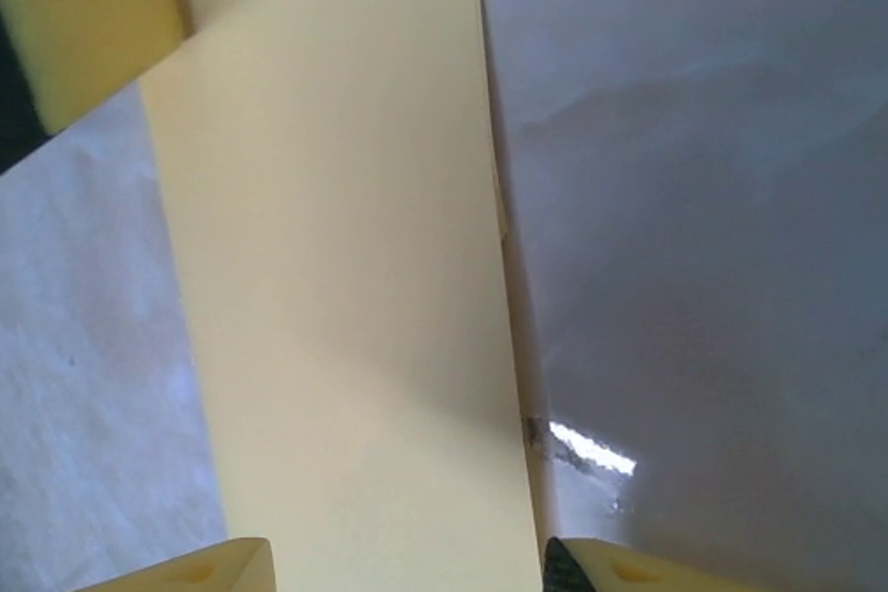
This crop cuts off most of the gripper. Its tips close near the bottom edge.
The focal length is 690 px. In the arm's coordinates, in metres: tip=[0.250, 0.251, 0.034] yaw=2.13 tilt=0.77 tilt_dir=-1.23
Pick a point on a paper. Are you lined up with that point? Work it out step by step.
Paper: at (358, 320)
Spot straight below the gripper: (516, 500)
Gap right in the image ≈ -0.035 m
Gap up in the image ≈ 0.023 m
Image right, in the arm's axes = (cos(yaw), sin(yaw)) = (cos(2.13), sin(2.13)) = (-0.531, 0.848)
Image up, in the arm's axes = (-sin(yaw), cos(yaw)) = (-0.848, -0.531)
Move = gap right · image right + gap up · image up = -0.035 · (-0.531, 0.848) + 0.023 · (-0.848, -0.531) = (-0.001, -0.042) m
New position = tip + move = (0.250, 0.251) + (-0.001, -0.042) = (0.249, 0.209) m
Length of the move = √((-0.001)² + (-0.042)²) = 0.042 m
Lined up (within 0.02 m)? 0.042 ≥ 0.02, so no
